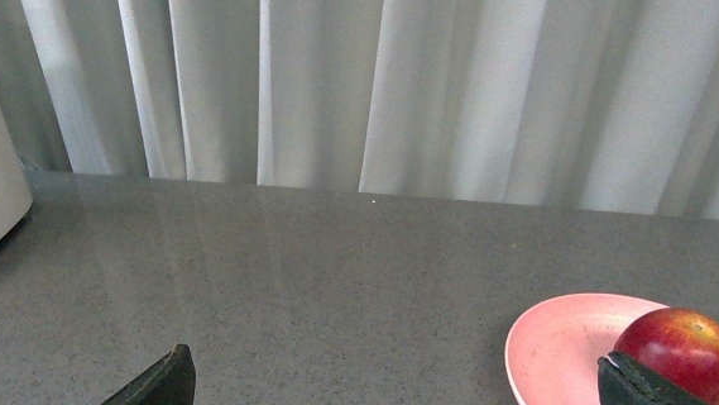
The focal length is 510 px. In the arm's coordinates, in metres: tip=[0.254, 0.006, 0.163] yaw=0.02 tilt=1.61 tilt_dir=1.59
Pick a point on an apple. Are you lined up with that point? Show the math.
Apple: at (679, 342)
Where the gripper would land if it went straight down: below the image
Offset right in the image ≈ 0.242 m
Offset up in the image ≈ 0.217 m
Image right, in the arm's axes = (cos(yaw), sin(yaw)) = (cos(0.02), sin(0.02)) = (1.000, 0.020)
Image up, in the arm's axes = (-sin(yaw), cos(yaw)) = (-0.020, 1.000)
Move = offset right × image right + offset up × image up = 0.242 × (1.000, 0.020) + 0.217 × (-0.020, 1.000) = (0.238, 0.222) m
New position = tip + move = (0.254, 0.006) + (0.238, 0.222) = (0.492, 0.228) m
Distance to move = √(0.238² + 0.222²) = 0.325 m
Lined up (within 0.02 m)? 0.325 ≥ 0.02, so no
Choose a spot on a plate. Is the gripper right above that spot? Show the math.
Plate: at (557, 338)
Where the gripper would land if it went straight down: below the image
Offset right in the image ≈ 0.193 m
Offset up in the image ≈ 0.293 m
Image right, in the arm's axes = (cos(yaw), sin(yaw)) = (cos(0.02), sin(0.02)) = (1.000, 0.020)
Image up, in the arm's axes = (-sin(yaw), cos(yaw)) = (-0.020, 1.000)
Move = offset right × image right + offset up × image up = 0.193 × (1.000, 0.020) + 0.293 × (-0.020, 1.000) = (0.187, 0.297) m
New position = tip + move = (0.254, 0.006) + (0.187, 0.297) = (0.441, 0.303) m
Distance to move = √(0.187² + 0.297²) = 0.351 m
Lined up (within 0.02 m)? 0.351 ≥ 0.02, so no
